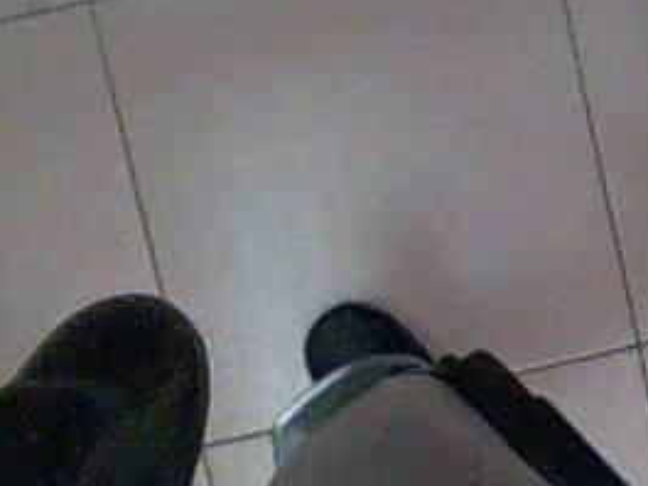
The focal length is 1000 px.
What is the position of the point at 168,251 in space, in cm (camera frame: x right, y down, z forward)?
(-9.3, 0.5, 61.3)

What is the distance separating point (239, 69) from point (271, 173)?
64 millimetres

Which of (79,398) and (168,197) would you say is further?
(168,197)

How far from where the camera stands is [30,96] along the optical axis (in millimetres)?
614

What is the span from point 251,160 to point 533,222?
17.5cm

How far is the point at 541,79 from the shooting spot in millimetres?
595

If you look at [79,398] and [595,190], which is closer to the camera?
[79,398]

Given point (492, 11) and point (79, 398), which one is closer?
point (79, 398)

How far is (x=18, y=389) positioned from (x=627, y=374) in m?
0.568

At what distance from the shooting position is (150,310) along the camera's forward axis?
101mm

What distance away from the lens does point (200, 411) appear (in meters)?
0.101

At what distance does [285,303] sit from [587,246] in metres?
0.189

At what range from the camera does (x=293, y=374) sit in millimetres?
613

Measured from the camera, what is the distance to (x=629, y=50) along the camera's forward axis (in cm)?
59.1

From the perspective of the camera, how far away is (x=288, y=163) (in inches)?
23.90

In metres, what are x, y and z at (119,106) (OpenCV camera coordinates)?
(-0.120, -0.081, 0.611)

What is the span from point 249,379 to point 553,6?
293 mm

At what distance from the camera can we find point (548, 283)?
60.3 cm

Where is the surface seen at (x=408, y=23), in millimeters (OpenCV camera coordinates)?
(52, -132, 598)

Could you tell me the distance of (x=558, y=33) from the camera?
0.593m

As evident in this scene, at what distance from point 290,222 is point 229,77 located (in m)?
0.093
